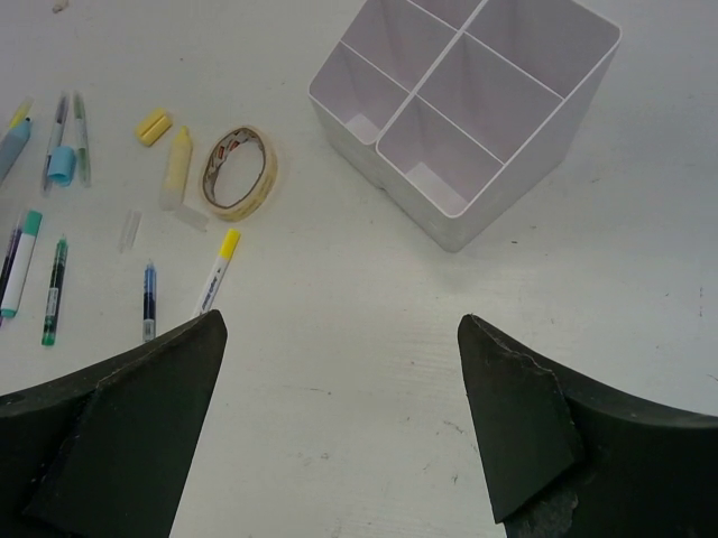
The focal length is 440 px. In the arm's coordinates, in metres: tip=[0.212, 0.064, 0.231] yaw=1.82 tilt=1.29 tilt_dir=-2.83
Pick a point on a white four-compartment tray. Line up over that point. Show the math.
White four-compartment tray: pixel (454, 101)
Going straight down, the gripper lands at: (408, 402)
Offset right in the image ≈ 0.054 m
Offset up in the image ≈ 0.241 m
Image right, in the arm's axes = (cos(yaw), sin(yaw)) = (cos(1.82), sin(1.82)) = (-0.247, 0.969)
Image up, in the arm's axes = (-sin(yaw), cos(yaw)) = (-0.969, -0.247)
Move = offset right × image right + offset up × image up = 0.054 × (-0.247, 0.969) + 0.241 × (-0.969, -0.247) = (-0.247, -0.007) m
Goal = tip + move = (0.212, 0.064) + (-0.247, -0.007) = (-0.035, 0.057) m
Length of the move = √((-0.247)² + (-0.007)²) = 0.247 m
Already lined up (within 0.02 m)? 0.247 ≥ 0.02, so no
